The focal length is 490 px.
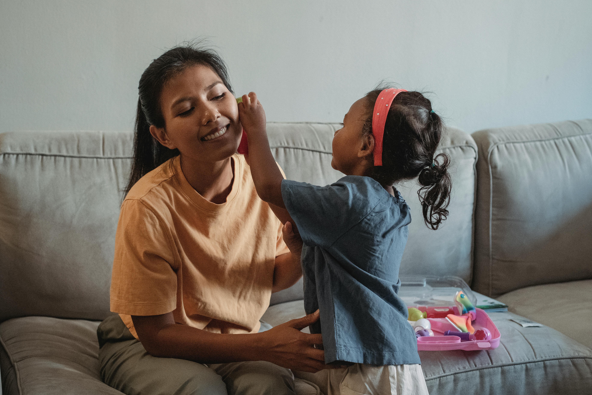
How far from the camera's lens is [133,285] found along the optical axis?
1003mm

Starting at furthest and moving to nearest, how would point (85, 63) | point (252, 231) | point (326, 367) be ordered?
point (85, 63) > point (252, 231) > point (326, 367)

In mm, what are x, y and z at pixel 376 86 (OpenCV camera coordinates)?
(305, -420, 1863)

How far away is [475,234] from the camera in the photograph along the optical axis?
185 cm

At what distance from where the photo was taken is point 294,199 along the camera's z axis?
91 centimetres

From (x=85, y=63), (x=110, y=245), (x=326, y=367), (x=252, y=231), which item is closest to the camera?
(x=326, y=367)

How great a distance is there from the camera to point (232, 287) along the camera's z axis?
1.16m

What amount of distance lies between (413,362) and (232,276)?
17.8 inches

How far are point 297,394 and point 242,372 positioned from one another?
0.14 metres

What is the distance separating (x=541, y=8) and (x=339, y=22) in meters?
1.00

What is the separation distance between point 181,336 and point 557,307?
127 cm

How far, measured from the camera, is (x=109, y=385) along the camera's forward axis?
1.12 metres

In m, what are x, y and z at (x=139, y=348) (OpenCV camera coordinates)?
(-0.36, 0.34, 1.11)

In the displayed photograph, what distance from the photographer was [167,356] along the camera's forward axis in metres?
1.05

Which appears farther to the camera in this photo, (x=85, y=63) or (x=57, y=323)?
(x=85, y=63)

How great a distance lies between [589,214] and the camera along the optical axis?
1864 millimetres

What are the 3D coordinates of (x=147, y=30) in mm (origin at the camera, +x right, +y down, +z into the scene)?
(-532, -601, 1776)

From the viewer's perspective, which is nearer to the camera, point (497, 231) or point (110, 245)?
point (110, 245)

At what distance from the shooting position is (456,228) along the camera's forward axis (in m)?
1.78

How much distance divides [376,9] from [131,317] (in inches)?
62.5

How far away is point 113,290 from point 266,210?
42 cm

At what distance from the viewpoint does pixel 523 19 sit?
2.26m

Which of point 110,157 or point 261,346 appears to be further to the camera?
point 110,157
